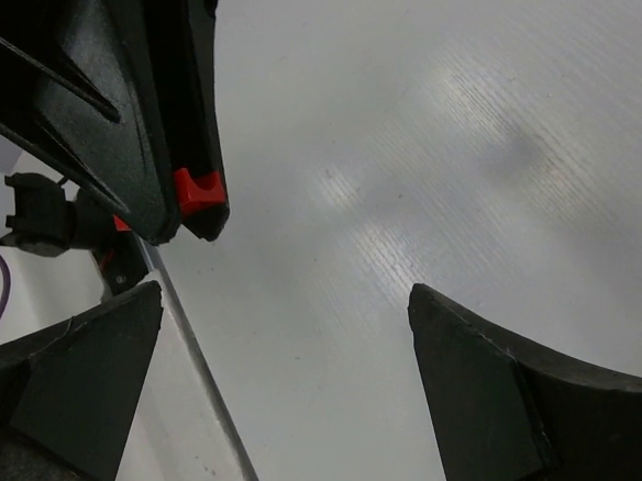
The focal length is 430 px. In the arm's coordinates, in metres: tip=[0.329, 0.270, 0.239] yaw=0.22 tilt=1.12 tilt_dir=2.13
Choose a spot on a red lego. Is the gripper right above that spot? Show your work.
Red lego: pixel (200, 190)
Where the gripper would land: (459, 296)
Gap right in the image ≈ -0.003 m
Gap up in the image ≈ 0.029 m
Image right, in the arm's axes = (cos(yaw), sin(yaw)) = (cos(0.22), sin(0.22)) = (0.976, 0.218)
Image up, in the arm's axes = (-sin(yaw), cos(yaw)) = (-0.218, 0.976)
Move = gap right * image right + gap up * image up = -0.003 * (0.976, 0.218) + 0.029 * (-0.218, 0.976) = (-0.009, 0.028) m
New position = tip + move = (0.329, 0.270) + (-0.009, 0.028) = (0.320, 0.298) m
Length of the move = sqrt((-0.009)^2 + 0.028^2) = 0.029 m
Lined up (within 0.02 m)? 0.029 >= 0.02, so no
